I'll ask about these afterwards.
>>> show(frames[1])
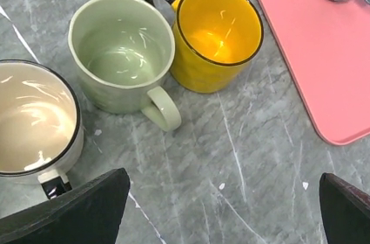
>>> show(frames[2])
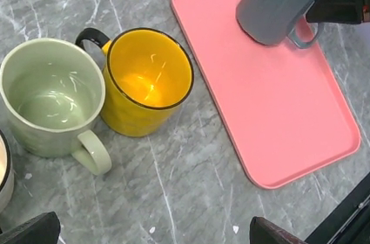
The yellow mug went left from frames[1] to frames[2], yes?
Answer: yes
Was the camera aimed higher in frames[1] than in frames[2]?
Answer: no
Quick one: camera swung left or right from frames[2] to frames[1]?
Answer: left
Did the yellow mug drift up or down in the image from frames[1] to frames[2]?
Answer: down
